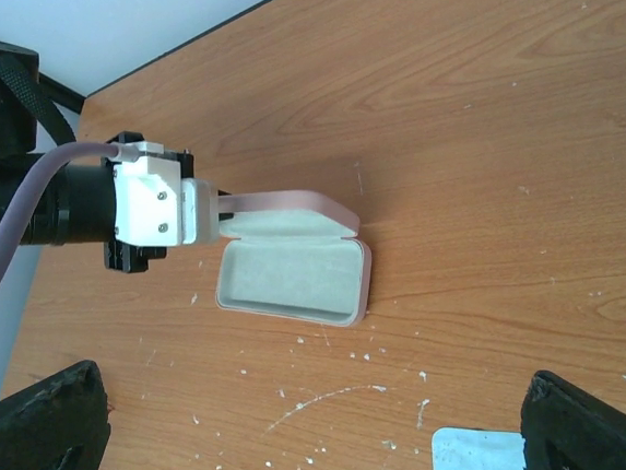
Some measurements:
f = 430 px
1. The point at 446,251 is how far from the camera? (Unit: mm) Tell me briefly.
313 millimeters, roughly.
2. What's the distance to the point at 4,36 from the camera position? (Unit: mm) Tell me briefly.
Around 705 millimeters.
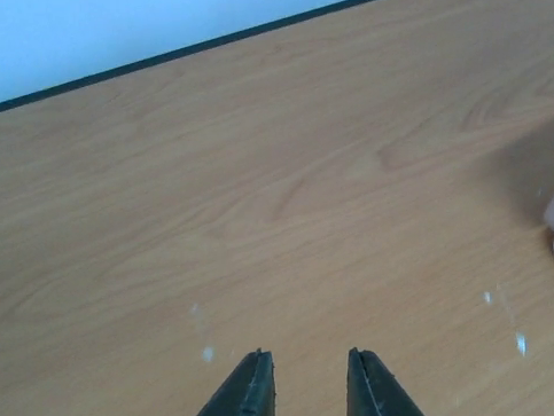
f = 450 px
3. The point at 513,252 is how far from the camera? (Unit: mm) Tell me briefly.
340 millimeters, roughly.
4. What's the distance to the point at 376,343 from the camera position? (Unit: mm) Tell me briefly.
Around 307 millimeters.
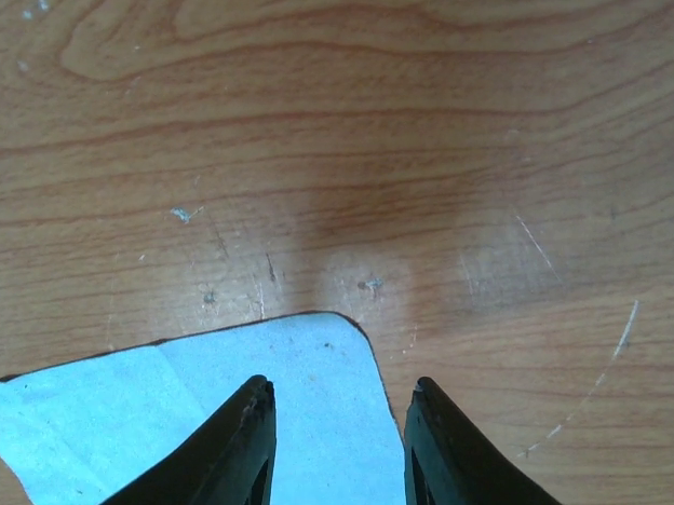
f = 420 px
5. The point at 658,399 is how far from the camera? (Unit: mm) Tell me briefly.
109 millimeters, roughly.
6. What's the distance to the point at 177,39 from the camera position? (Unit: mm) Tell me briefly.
Around 81 millimeters.
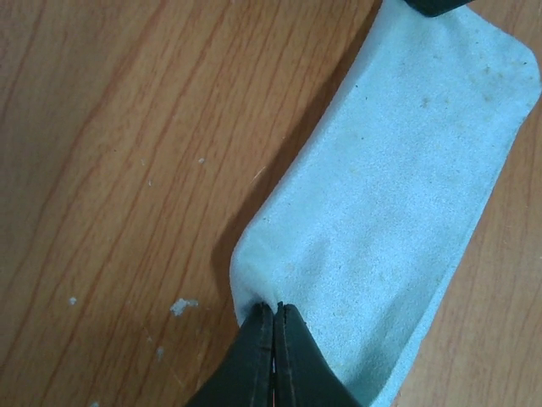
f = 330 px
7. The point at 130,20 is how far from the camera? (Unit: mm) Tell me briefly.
98 millimeters, roughly.
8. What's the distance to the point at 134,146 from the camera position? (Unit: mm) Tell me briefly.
Around 96 millimeters.
